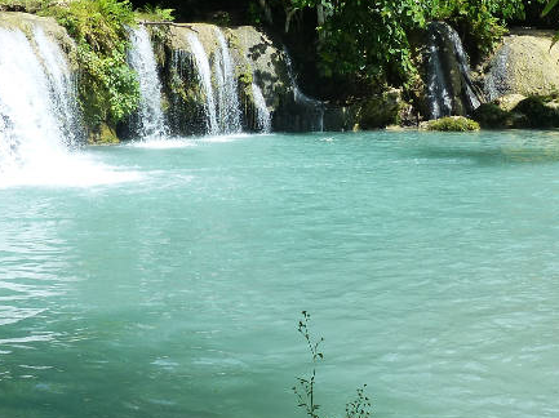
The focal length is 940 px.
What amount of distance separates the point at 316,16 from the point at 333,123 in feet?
9.72

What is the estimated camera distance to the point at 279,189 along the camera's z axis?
1345 centimetres

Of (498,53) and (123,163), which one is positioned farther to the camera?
(498,53)

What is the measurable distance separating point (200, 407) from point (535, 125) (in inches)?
755

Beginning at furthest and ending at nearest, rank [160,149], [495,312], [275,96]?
[275,96], [160,149], [495,312]

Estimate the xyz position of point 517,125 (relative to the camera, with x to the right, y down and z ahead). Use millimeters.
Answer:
(5822, -2041, 22970)

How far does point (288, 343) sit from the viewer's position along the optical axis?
6157mm

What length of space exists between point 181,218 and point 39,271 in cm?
285

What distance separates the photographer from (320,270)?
8238mm

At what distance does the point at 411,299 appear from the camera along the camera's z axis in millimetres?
7185

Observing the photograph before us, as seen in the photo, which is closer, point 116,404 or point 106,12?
point 116,404

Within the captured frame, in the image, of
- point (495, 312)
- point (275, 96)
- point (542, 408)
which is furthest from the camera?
point (275, 96)

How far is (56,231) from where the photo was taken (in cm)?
1020

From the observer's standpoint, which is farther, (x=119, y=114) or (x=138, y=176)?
(x=119, y=114)

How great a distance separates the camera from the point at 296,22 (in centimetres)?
2460

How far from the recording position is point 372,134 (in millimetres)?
22122

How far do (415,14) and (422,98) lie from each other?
8.12 ft

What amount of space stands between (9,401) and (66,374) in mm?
498

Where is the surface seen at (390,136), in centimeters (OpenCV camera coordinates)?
(257, -169, 2171)

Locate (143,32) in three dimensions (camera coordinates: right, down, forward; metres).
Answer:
(-2.94, -3.83, 20.50)

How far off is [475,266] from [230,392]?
3.71m

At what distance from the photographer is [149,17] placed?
75.7 ft

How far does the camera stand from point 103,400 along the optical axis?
17.1 ft
